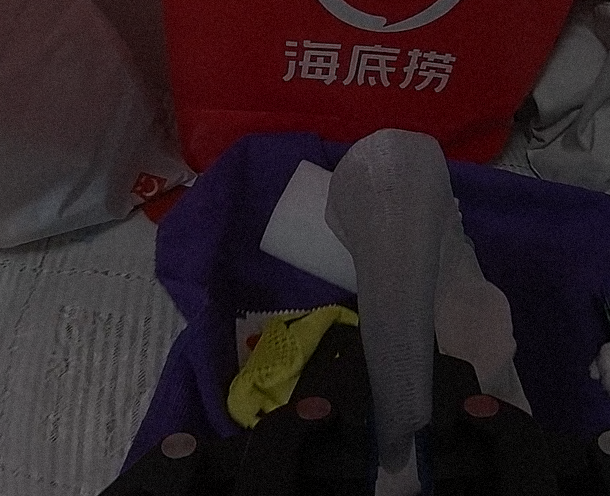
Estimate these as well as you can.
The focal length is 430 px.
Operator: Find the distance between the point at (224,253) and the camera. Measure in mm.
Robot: 211 millimetres.
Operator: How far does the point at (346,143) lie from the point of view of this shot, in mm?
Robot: 258 millimetres.
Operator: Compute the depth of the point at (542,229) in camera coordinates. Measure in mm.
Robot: 271 millimetres.
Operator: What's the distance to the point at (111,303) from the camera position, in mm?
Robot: 228 millimetres.
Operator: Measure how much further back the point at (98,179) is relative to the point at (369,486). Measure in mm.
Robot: 159 millimetres.
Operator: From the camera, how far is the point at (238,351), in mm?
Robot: 201 millimetres.
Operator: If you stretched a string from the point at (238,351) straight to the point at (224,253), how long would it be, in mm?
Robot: 47 millimetres.
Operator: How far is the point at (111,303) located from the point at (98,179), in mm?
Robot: 69 millimetres.
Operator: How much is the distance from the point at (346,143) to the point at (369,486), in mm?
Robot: 218 millimetres.
